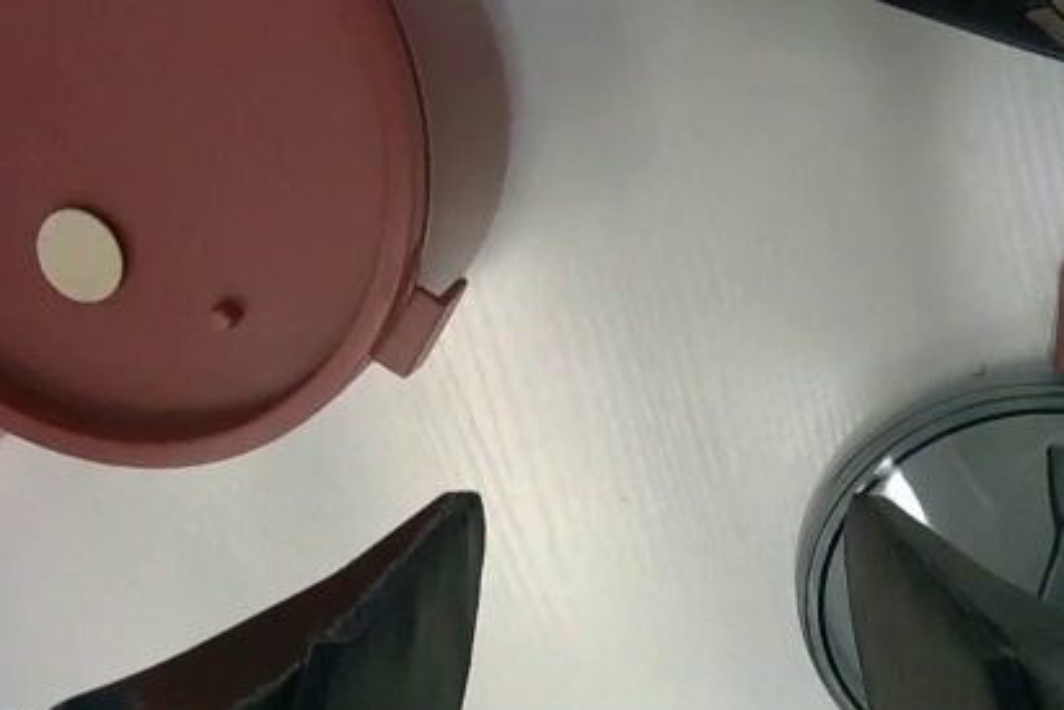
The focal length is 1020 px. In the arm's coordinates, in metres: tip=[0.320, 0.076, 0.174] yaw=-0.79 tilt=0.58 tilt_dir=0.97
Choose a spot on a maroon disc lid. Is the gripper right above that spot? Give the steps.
Maroon disc lid: at (130, 172)
Where the gripper would land: (734, 287)
Offset right in the image ≈ -0.125 m
Offset up in the image ≈ 0.042 m
Image right, in the arm's axes = (cos(yaw), sin(yaw)) = (cos(-0.79), sin(-0.79)) = (0.704, -0.710)
Image up, in the arm's axes = (-sin(yaw), cos(yaw)) = (0.710, 0.704)
Move = offset right * image right + offset up * image up = -0.125 * (0.704, -0.710) + 0.042 * (0.710, 0.704) = (-0.058, 0.118) m
New position = tip + move = (0.320, 0.076) + (-0.058, 0.118) = (0.262, 0.194) m
Distance to move = sqrt((-0.058)^2 + 0.118^2) = 0.131 m
Lined up (within 0.02 m)? 0.131 >= 0.02, so no
